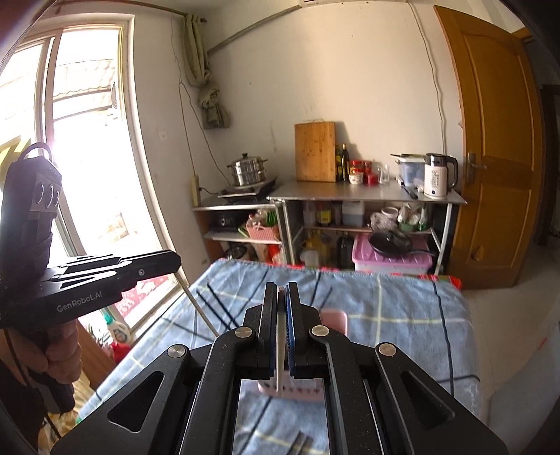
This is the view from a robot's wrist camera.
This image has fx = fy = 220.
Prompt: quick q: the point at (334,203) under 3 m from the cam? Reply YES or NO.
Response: YES.

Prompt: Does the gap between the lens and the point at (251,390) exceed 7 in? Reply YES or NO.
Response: YES.

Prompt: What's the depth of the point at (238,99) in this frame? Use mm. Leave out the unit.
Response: 1537

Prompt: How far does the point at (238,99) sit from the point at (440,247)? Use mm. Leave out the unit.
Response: 1882

